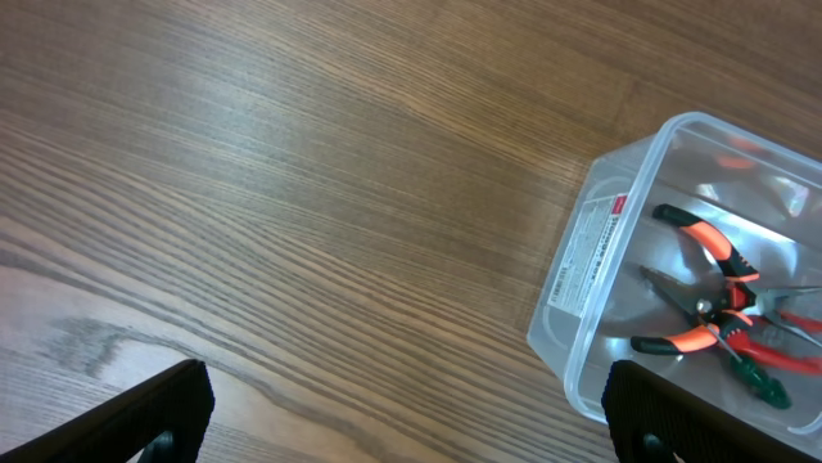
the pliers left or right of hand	right
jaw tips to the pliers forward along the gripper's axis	19 centimetres
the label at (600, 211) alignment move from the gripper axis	right: 12 centimetres; down: 3 centimetres
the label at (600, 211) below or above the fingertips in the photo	above
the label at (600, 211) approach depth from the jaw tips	18 centimetres
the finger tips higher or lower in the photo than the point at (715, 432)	higher
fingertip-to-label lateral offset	right: 12 centimetres
